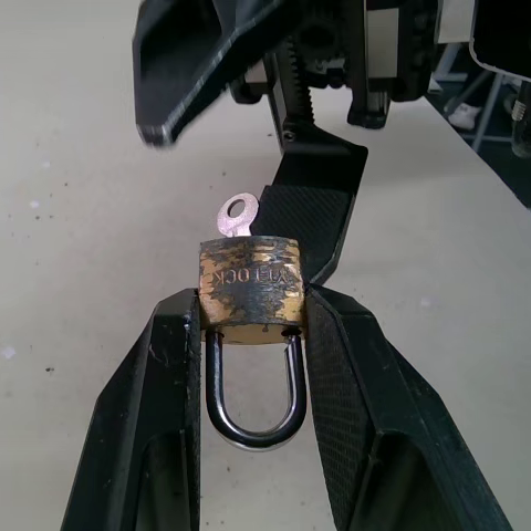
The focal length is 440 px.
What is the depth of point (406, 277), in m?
0.214
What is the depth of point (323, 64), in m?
0.125
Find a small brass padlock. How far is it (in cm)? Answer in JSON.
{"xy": [252, 293], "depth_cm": 9.3}
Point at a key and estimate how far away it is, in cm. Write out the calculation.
Pixel: (237, 214)
Opposite edges: (217, 214), (256, 214)
Size in pixels = 256 − 217 = 39 px
Physical size ≈ 1.0 cm
Depth = focal length × physical size ÷ size in pixels = 440 × 1.0 ÷ 39 = 11.3 cm
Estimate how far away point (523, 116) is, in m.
0.133
